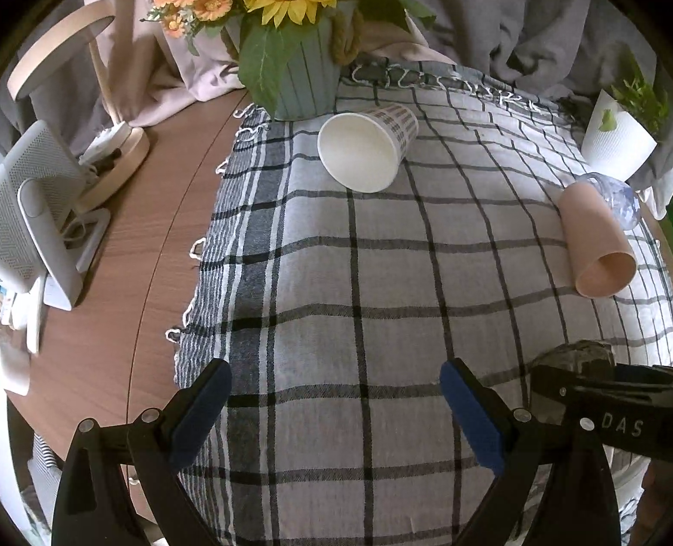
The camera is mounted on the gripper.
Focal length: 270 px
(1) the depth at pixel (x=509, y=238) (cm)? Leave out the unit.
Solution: 20.0
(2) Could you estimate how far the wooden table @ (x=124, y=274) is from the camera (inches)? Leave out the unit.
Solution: 7.9
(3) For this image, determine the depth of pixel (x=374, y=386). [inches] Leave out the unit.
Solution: 5.9
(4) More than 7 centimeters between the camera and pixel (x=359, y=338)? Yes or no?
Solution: Yes.
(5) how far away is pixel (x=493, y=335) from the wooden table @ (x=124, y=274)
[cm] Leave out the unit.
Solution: 33.0
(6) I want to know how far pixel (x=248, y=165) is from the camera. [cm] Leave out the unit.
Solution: 25.0
